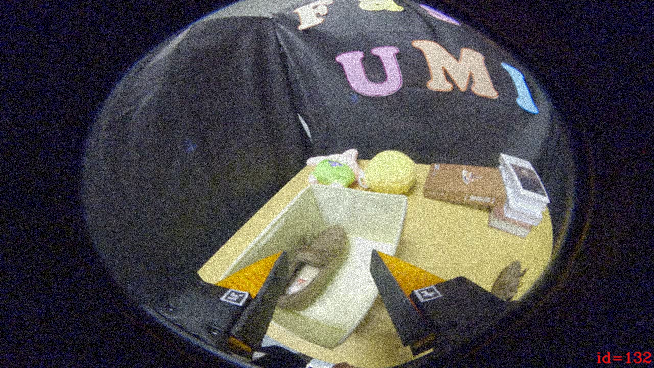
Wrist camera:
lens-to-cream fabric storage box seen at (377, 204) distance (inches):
11.4
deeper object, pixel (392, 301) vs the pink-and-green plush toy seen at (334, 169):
pink-and-green plush toy seen at (334, 169)
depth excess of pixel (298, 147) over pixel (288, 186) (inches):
8.4
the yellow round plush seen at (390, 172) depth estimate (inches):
18.6
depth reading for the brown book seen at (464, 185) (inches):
15.6
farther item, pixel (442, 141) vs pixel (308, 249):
pixel (442, 141)
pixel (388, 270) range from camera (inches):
4.0
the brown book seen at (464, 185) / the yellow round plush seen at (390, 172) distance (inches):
9.8
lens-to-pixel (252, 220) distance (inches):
23.5
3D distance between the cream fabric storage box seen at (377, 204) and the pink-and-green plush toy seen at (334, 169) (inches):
11.5
